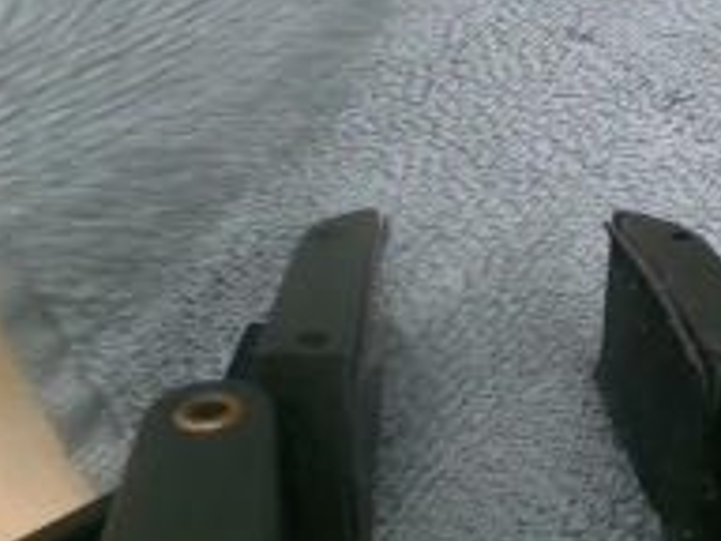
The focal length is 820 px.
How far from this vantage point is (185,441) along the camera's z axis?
67mm

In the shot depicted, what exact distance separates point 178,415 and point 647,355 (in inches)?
1.83

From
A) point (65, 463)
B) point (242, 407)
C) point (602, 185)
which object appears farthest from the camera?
point (602, 185)

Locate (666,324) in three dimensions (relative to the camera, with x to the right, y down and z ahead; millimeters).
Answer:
(29, 5, 77)

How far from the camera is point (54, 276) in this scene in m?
0.100

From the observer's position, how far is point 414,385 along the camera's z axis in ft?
0.334

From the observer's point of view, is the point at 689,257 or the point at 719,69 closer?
the point at 689,257

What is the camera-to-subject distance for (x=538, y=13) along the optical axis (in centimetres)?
15.3

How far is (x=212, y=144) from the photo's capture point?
118mm

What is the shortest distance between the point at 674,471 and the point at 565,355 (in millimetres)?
29

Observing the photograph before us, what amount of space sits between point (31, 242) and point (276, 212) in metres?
0.032

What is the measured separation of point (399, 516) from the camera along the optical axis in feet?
0.316

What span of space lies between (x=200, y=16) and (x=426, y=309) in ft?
0.194

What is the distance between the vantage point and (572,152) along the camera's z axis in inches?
5.16

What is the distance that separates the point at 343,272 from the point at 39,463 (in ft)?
0.132

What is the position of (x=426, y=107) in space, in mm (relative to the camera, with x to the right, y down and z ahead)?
(11, -27, 133)

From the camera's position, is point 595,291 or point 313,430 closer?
point 313,430

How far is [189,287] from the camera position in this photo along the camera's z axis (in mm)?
106

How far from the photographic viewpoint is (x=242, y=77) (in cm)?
12.6

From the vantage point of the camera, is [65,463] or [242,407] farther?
[65,463]

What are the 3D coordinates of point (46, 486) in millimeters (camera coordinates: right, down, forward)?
(-34, 24, 93)

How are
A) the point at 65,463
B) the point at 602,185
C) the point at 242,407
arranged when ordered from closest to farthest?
the point at 242,407
the point at 65,463
the point at 602,185
